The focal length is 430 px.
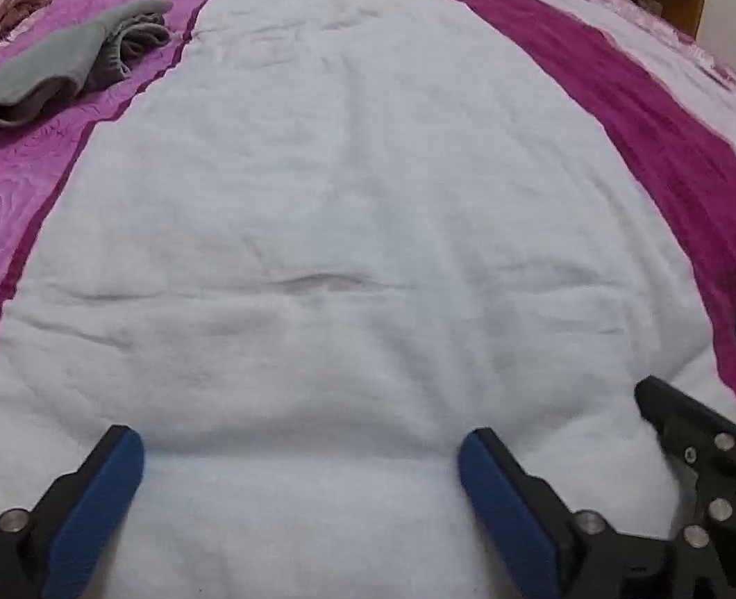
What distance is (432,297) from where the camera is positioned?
136 mm

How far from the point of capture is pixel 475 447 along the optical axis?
99 millimetres

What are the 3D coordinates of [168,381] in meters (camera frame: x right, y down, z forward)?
(-0.055, 0.023, 0.107)

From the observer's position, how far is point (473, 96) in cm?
23.8

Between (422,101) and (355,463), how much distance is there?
0.662 ft

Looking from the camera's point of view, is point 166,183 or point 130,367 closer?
point 130,367

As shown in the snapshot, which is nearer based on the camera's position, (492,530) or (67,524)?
(67,524)

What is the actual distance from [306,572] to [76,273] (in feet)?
0.420

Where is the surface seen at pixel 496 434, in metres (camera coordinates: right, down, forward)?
(0.033, 0.034, 0.101)

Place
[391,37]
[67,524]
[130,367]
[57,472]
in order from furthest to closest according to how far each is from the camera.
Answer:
[391,37], [130,367], [57,472], [67,524]

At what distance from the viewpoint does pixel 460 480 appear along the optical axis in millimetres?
102

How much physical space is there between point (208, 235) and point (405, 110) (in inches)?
5.30

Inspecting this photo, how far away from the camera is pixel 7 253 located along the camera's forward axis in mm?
132

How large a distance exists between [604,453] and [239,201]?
0.159 metres

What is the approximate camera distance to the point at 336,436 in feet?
0.347

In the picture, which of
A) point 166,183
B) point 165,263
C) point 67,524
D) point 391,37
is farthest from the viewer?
point 391,37

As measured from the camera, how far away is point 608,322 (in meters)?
0.135

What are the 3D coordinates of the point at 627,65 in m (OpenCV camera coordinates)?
(0.294, -0.251, 0.348)

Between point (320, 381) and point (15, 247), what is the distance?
14.6cm

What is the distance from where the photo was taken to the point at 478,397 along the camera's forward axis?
117 mm

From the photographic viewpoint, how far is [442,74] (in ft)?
0.848

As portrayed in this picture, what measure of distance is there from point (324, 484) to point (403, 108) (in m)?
0.198

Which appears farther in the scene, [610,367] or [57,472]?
[610,367]
